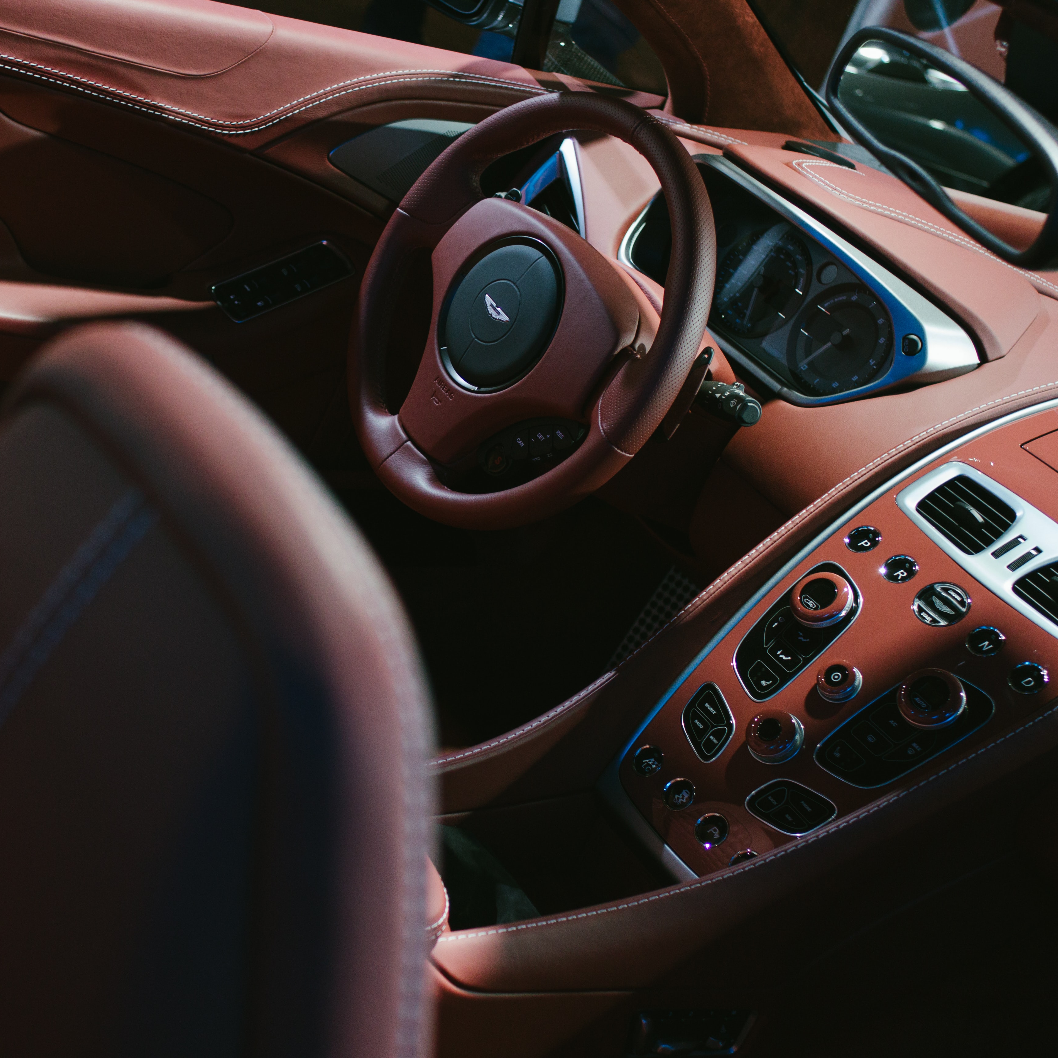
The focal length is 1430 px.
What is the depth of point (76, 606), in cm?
54.5
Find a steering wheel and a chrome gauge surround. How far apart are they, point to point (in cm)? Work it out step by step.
Steering wheel: at (526, 324), depth ≈ 119.7 cm
Chrome gauge surround: at (869, 272), depth ≈ 122.8 cm
Difference in the image plane ≈ 30.3 cm
Depth difference = 122.8 − 119.7 = 3.1 cm
Straight-line distance = √(difference in the image plane² + depth difference²) = √(30.3² + 3.1²) = 30.5 cm
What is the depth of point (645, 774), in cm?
117.6
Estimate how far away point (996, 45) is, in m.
1.301
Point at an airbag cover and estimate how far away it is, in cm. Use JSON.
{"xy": [500, 316], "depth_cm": 121.7}
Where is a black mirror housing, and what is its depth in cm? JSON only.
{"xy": [1019, 121], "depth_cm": 115.8}
